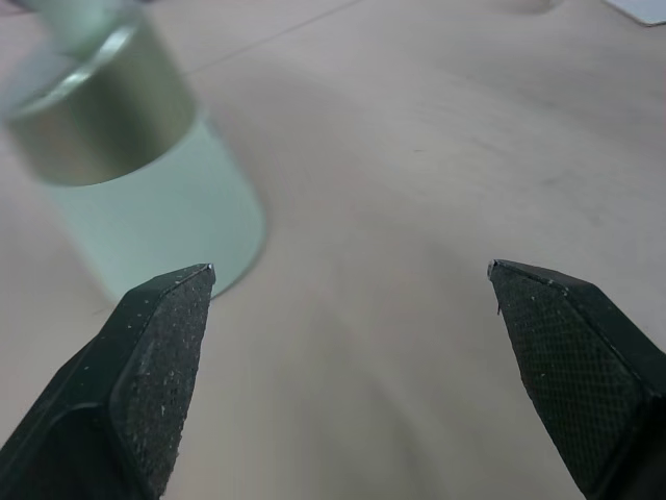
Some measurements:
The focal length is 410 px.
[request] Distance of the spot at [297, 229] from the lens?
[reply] 191 mm
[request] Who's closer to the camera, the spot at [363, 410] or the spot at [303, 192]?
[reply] The spot at [363, 410]
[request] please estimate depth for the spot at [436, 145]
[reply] 220 mm
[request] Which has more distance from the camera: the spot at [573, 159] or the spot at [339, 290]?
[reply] The spot at [573, 159]
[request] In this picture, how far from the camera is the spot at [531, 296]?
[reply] 85 mm
